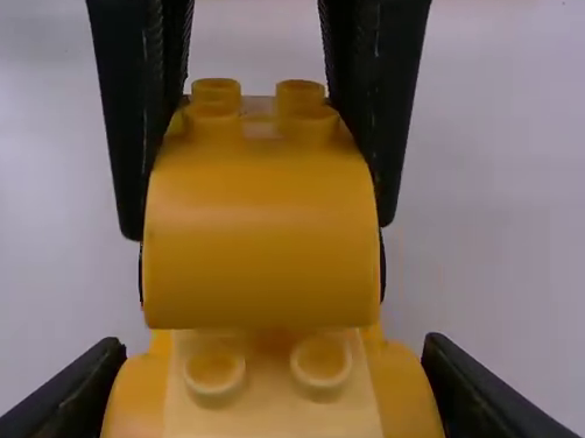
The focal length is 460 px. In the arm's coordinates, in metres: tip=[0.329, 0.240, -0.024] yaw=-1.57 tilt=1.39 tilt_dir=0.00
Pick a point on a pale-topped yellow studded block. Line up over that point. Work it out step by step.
Pale-topped yellow studded block: pixel (270, 428)
Going straight down, the gripper lands at: (275, 362)
Offset right in the image ≈ -0.001 m
Offset up in the image ≈ -0.023 m
Image right, in the arm's axes = (cos(yaw), sin(yaw)) = (cos(-1.57), sin(-1.57)) = (0.001, -1.000)
Image up, in the arm's axes = (-sin(yaw), cos(yaw)) = (1.000, 0.001)
Move = offset right × image right + offset up × image up = -0.001 × (0.001, -1.000) + (-0.023) × (1.000, 0.001) = (-0.023, 0.001) m
New position = tip + move = (0.329, 0.240) + (-0.023, 0.001) = (0.306, 0.241) m
Length of the move = √((-0.023)² + 0.001²) = 0.023 m
Lined up to begin with (within 0.02 m)? 0.023 ≥ 0.02, so no
